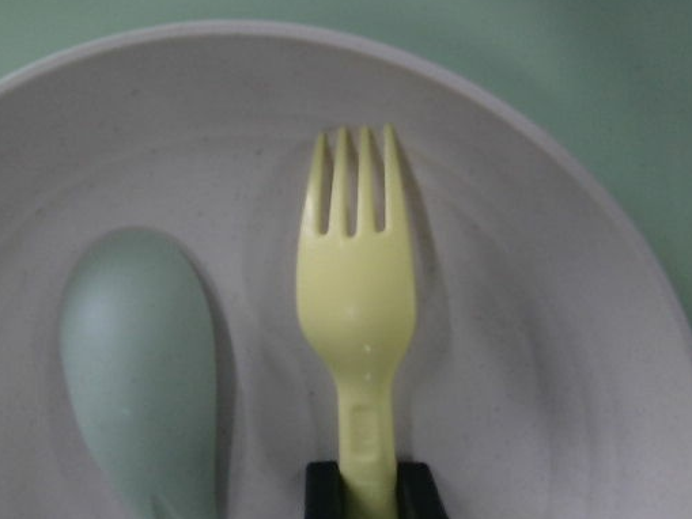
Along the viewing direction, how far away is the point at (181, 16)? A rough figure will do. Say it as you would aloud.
One hundred forty-eight millimetres.

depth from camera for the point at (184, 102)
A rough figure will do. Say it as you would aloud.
One hundred thirty-eight millimetres.

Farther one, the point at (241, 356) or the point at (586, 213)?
The point at (241, 356).

